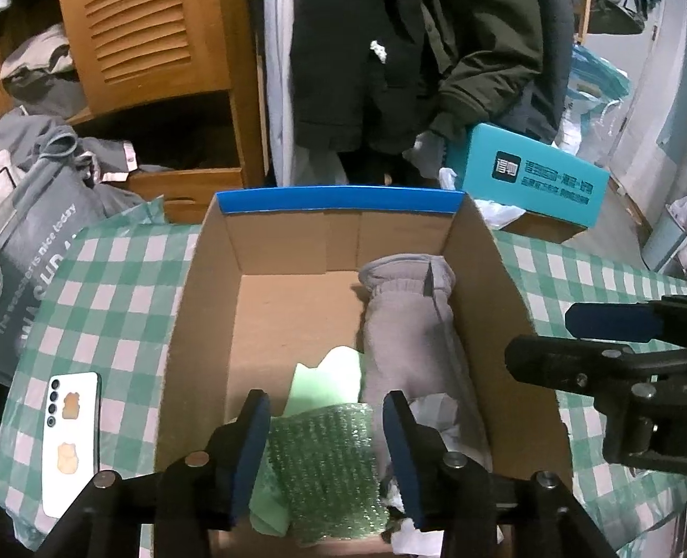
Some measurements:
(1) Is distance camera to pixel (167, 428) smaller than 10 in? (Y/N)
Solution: Y
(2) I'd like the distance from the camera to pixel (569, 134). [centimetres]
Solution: 47.9 cm
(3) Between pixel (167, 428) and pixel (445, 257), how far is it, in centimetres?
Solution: 28.3 cm
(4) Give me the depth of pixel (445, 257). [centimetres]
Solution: 31.5 cm
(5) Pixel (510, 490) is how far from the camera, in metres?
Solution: 0.063 m
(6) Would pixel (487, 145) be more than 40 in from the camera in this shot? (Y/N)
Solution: N
